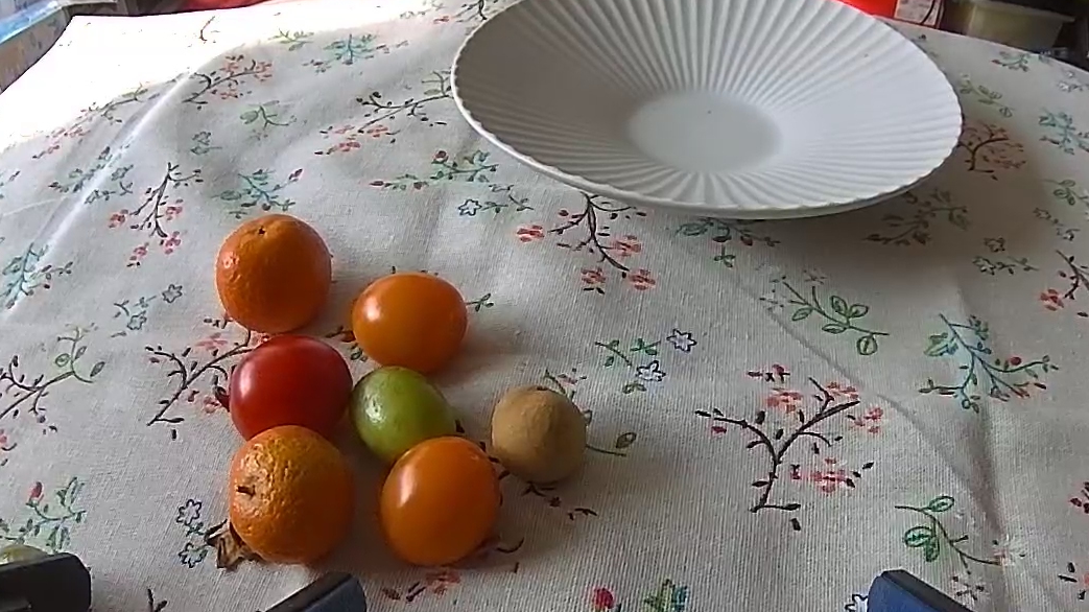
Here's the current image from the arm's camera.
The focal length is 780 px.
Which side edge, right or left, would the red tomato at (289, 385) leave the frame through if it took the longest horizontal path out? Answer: Right.
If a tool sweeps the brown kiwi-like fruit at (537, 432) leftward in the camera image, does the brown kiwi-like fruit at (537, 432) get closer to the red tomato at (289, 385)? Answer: Yes.
